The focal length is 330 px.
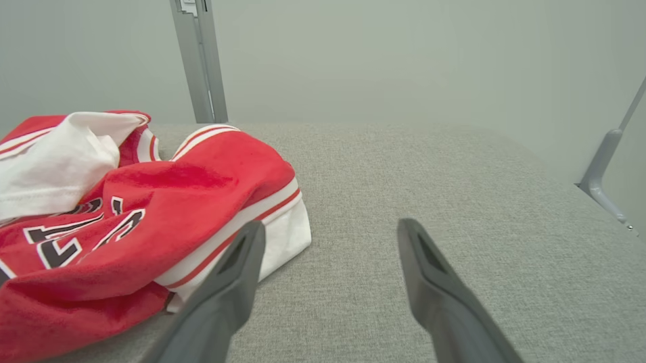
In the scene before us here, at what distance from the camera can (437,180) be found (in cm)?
33.8

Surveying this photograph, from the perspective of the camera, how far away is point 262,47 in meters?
0.701

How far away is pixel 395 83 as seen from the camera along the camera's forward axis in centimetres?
75.4

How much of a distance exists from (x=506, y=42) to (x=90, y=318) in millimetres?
840

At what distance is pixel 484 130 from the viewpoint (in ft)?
1.575

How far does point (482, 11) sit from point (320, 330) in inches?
28.77

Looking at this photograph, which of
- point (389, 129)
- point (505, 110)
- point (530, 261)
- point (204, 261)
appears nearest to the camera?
point (204, 261)

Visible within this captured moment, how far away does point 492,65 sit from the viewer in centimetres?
74.5

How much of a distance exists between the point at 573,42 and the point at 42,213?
0.948 meters

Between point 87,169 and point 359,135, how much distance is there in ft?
0.976

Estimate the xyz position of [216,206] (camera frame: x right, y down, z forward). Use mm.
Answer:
(-62, 15, 193)

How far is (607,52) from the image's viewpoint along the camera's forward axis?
0.739m

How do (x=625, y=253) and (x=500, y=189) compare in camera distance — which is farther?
(x=500, y=189)

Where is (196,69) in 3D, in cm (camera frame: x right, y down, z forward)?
(-26.6, -23.4, 70.7)

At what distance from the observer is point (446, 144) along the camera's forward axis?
16.46 inches

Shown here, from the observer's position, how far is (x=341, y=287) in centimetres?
21.7

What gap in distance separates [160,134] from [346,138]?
229 millimetres

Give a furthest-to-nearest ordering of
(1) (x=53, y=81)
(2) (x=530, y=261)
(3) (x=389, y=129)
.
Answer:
(1) (x=53, y=81)
(3) (x=389, y=129)
(2) (x=530, y=261)

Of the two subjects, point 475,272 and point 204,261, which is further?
point 475,272

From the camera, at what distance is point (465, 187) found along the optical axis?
330mm

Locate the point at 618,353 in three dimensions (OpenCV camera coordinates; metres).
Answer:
(0.178, 0.103, 0.188)

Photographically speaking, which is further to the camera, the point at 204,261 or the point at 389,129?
the point at 389,129

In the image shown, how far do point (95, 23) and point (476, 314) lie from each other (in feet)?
2.678
